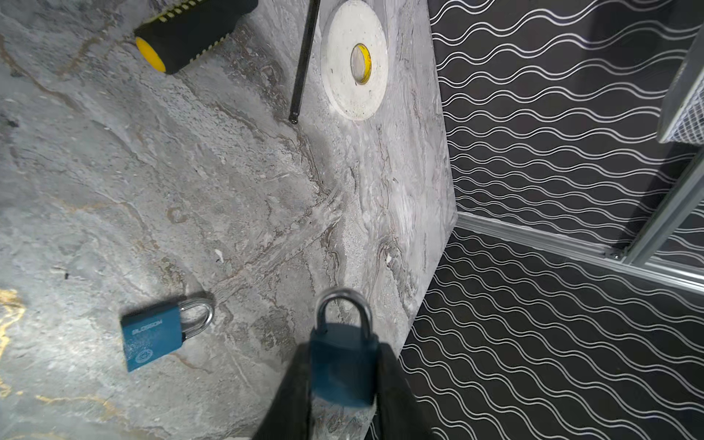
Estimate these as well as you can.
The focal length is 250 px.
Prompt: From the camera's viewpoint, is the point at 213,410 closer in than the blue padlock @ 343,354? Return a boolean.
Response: False

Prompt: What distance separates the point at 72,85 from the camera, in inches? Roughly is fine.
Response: Estimated at 5 in.

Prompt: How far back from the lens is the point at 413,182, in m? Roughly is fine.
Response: It's 0.50 m away.

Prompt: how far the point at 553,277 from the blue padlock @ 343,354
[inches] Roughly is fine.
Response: Close to 31 in.

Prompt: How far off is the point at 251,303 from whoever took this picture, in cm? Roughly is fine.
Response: That's 26 cm.

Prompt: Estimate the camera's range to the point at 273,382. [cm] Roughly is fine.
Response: Approximately 31 cm.

